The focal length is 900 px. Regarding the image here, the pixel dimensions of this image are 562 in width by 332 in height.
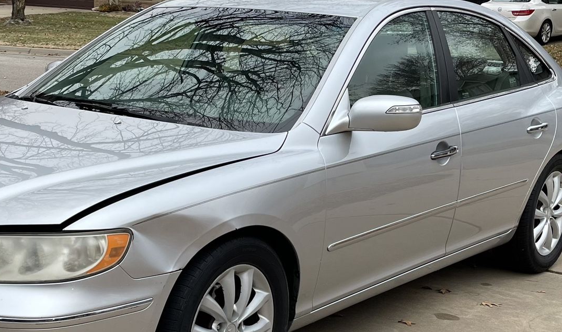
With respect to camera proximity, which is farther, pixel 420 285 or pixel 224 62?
pixel 420 285

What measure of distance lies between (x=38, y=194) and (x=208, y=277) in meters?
0.69

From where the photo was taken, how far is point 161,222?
3139mm

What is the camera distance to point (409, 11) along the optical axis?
4730mm

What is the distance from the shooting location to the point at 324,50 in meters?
4.26

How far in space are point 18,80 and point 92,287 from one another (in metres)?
13.1

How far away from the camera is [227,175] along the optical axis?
11.4ft

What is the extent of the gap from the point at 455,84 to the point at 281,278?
1742mm

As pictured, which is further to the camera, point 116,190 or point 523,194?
point 523,194

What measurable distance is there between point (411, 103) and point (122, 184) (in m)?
1.43

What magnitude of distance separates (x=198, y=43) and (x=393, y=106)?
1.12 meters

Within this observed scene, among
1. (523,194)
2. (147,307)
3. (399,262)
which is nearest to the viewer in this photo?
(147,307)

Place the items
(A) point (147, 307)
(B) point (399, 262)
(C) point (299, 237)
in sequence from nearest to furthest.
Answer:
(A) point (147, 307)
(C) point (299, 237)
(B) point (399, 262)

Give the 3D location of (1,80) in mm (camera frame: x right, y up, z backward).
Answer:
(-4841, 1486, -15430)

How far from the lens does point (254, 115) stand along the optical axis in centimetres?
396

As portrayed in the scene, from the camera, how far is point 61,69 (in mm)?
4855

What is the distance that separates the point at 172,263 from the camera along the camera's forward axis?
315 centimetres

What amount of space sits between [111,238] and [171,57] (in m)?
1.63

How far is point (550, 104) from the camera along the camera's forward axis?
556cm

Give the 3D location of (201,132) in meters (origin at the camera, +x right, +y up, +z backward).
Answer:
(-0.34, 0.14, -3.78)

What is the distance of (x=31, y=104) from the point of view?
4391mm

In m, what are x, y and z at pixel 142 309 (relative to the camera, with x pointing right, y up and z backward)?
(-0.48, -0.50, -3.08)

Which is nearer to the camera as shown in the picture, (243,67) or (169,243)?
(169,243)
